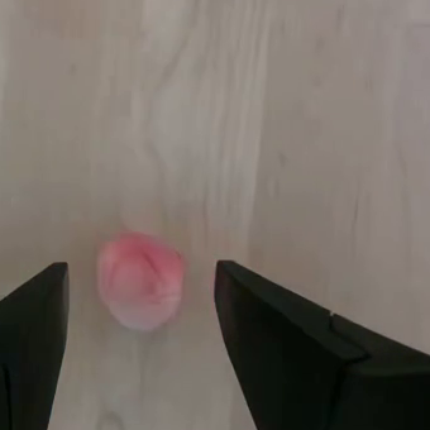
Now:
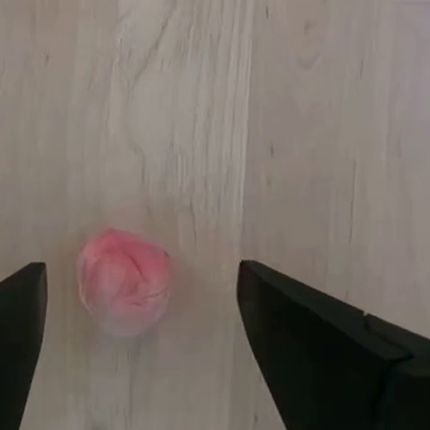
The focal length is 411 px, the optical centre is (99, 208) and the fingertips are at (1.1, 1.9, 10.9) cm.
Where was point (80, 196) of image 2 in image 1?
[101, 197]
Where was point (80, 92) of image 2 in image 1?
[104, 102]
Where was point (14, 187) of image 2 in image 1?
[40, 188]
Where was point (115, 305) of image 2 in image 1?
[132, 303]
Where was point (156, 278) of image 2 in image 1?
[170, 278]
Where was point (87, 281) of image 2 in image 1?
[107, 280]
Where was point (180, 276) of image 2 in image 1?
[192, 276]
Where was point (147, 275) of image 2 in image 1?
[162, 276]
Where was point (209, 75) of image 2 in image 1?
[225, 88]
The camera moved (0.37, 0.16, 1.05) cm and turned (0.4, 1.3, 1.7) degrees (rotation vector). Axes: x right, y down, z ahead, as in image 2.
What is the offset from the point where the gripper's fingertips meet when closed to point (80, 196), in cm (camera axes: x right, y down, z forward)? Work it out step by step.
In image 1: (101, 197)
Lens distortion: small
Corrected for the turn = (101, 197) rotated by (-0.4, -1.3, -1.7) degrees = (91, 200)
Shift in x = 91 - 80 = 11 px
Pixels from centre = 91 - 99 = -8 px
Depth = (focal length * move right - pixels from centre * move ahead) / shift = (411 * 0.37 - (-8) * 1.05) / 11 = (152.07 - (-8.4)) / 11 = 160.47 / 11 = 14.6 cm
Right of the camera = (x - centre x) * depth / focal length = (80 - 99) * 14.6 / 411 = -0.7 cm
Down from the camera = (y - centre y) * depth / focal length = (196 - 208) * 14.6 / 411 = -0.4 cm
From the fingertips = (right, down, depth) - fingertips = (-0.7, -0.4, 14.6) - (1.1, 1.9, 10.9) = (-1.8, -2.3, 3.7) cm
Between the fingers? no
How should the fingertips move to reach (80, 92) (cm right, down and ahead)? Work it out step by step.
In image 1: (104, 102)
Lens distortion: small
Corrected for the turn = (104, 102) rotated by (-0.4, -1.3, -1.7) degrees = (92, 105)
Shift in y = 105 - 92 = 13 px
Pixels from centre = 105 - 208 = -103 px
Depth = (focal length * move down - pixels from centre * move ahead) / shift = (411 * 0.16 - (-103) * 1.05) / 13 = (65.76 - (-108.15)) / 13 = 173.91 / 13 = 13.4 cm
Right of the camera = (x - centre x) * depth / focal length = (80 - 99) * 13.4 / 411 = -0.6 cm
Down from the camera = (y - centre y) * depth / focal length = (92 - 208) * 13.4 / 411 = -3.8 cm
From the fingertips = (right, down, depth) - fingertips = (-0.6, -3.8, 13.4) - (1.1, 1.9, 10.9) = (-1.7, -5.7, 2.5) cm
Between the fingers? no
